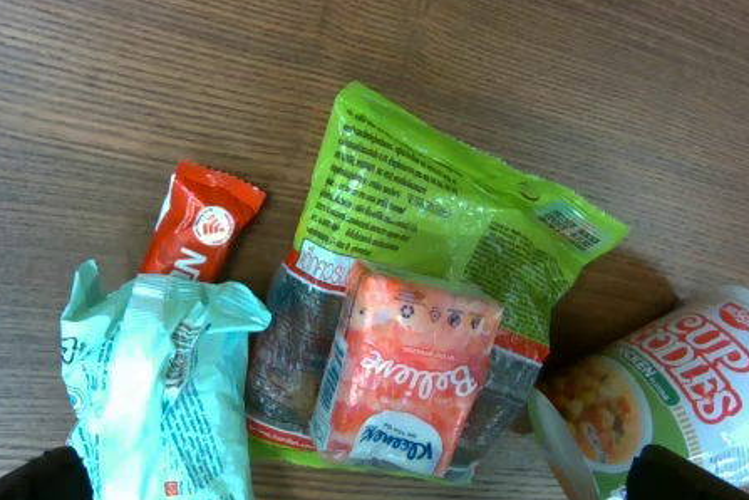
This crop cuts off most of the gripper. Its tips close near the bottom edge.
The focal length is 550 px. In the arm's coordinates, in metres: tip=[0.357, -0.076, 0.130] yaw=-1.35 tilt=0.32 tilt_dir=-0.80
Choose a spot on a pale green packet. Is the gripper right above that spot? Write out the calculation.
Pale green packet: at (153, 336)
Where the gripper would land: (271, 278)
Error right in the image ≈ -0.041 m
Error up in the image ≈ -0.006 m
Image right, in the arm's axes = (cos(yaw), sin(yaw)) = (cos(-1.35), sin(-1.35)) = (0.219, -0.976)
Image up, in the arm's axes = (-sin(yaw), cos(yaw)) = (0.976, 0.219)
Move = error right · image right + error up · image up = -0.041 · (0.219, -0.976) + (-0.006) · (0.976, 0.219) = (-0.015, 0.039) m
Target = tip + move = (0.357, -0.076) + (-0.015, 0.039) = (0.342, -0.037) m
Length of the move = √((-0.015)² + 0.039²) = 0.042 m
Lined up (within 0.02 m)? 0.042 ≥ 0.02, so no
